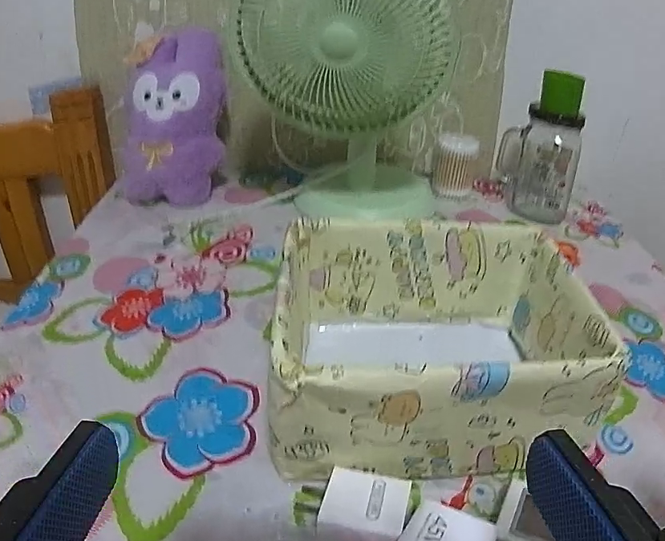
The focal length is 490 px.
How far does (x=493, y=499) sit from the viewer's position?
269mm

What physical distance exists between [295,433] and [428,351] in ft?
0.513

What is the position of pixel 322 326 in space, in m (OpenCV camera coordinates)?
(-0.007, 0.044, 0.386)

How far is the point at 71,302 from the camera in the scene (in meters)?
0.422

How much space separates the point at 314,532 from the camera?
0.250 metres

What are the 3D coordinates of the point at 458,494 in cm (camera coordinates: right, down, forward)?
(7.8, 13.6, 27.3)

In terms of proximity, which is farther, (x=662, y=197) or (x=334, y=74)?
(x=662, y=197)

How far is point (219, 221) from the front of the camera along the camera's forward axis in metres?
0.561

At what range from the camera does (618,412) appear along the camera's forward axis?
32.2cm

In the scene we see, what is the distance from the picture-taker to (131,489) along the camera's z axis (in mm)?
264

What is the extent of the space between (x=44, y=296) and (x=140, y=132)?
0.238 meters

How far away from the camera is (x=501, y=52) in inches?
23.95

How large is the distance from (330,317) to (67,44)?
0.545 m

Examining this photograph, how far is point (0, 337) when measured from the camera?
372 millimetres

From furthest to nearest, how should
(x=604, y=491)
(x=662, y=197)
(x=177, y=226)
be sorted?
(x=662, y=197), (x=177, y=226), (x=604, y=491)

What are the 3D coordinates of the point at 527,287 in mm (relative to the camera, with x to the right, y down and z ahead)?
(151, 13, 362)

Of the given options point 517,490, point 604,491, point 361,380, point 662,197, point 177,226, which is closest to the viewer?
point 604,491

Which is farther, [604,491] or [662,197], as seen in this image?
[662,197]

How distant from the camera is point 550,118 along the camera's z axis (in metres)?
0.517

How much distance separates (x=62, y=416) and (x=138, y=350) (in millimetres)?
87

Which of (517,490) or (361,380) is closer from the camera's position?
(361,380)

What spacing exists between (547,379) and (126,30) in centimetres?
64.1

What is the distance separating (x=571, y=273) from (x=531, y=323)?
0.060 meters
